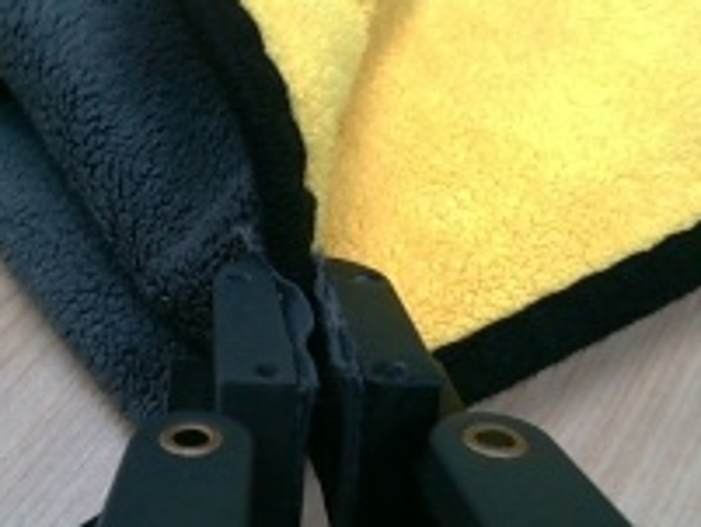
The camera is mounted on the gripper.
How far does the spot at x=326, y=458 lie from the point of view of this shot?
[A] 34 millimeters
[B] 22 millimeters
[C] 54 millimeters
[D] 86 millimeters
D
How much farther from the camera is the spot at x=378, y=36 than the spot at x=235, y=504?
[A] 113 millimeters
[B] 77 millimeters
A
Find the distance between the spot at x=235, y=504 and the spot at x=12, y=242.
[A] 87 millimeters
[B] 44 millimeters
A
Determine whether the spot at x=162, y=61 is located at a distance greater than 80 millimeters from the camera.
[A] Yes
[B] No
A
What depth does the camera see the spot at x=228, y=371 at?
[A] 47 millimeters
[B] 77 millimeters
B
What distance is the spot at x=12, y=242 from the camera at?
[A] 226 millimeters
[B] 128 millimeters
B
Checking: how far is the spot at x=584, y=273 from my camera right now?
[A] 135 millimeters
[B] 85 millimeters
A
